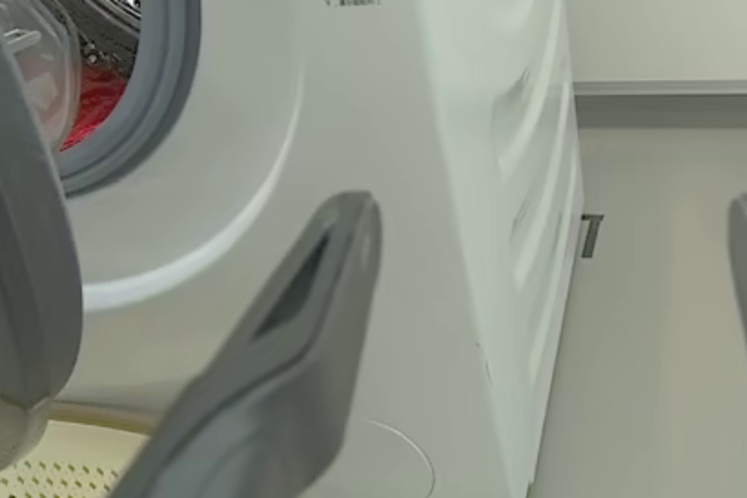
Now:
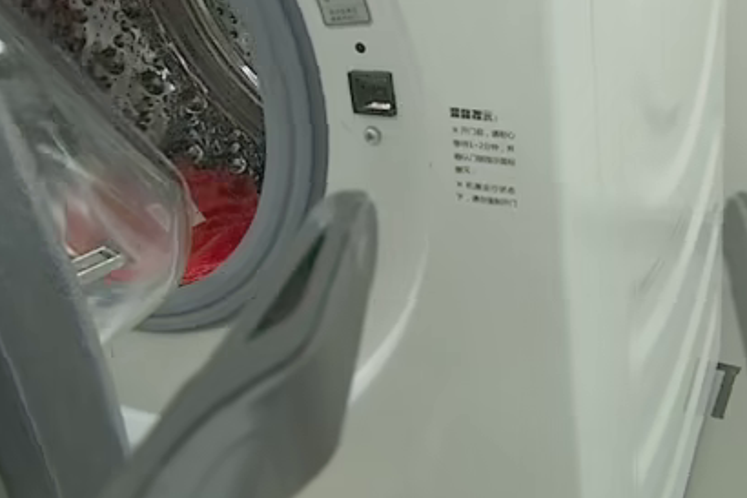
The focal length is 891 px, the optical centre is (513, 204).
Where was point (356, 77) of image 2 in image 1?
out of view
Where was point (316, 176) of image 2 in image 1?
[191, 12]
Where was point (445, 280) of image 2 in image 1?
[324, 91]
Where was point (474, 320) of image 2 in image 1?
[354, 125]
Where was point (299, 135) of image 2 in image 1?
out of view
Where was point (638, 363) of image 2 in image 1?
[506, 174]
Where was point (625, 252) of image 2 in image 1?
[482, 66]
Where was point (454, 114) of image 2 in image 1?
out of view
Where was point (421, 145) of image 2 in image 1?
out of view
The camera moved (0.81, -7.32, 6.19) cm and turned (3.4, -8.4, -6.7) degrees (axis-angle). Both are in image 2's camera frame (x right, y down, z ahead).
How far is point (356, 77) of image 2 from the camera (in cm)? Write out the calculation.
Match in image 1: out of view, so can't triangulate
Estimated depth ≈ 40.0 cm
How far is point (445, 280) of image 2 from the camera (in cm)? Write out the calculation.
Match in image 1: (324, 91)
Lens distortion: small
Corrected for the turn = (324, 91) rotated by (-3.4, 8.4, 6.7) degrees = (469, 133)
Disparity in y = 133 - 280 = -147 px
Pixels from centre = 133 - 204 = -71 px
Depth = (focal length · move down - pixels from centre · move ahead) / disparity = (891 · (-7.32) - (-71) · 6.19) / (-147) = (-6522.12 - (-439.49)) / (-147) = -6082.63 / (-147) = 41.4 cm
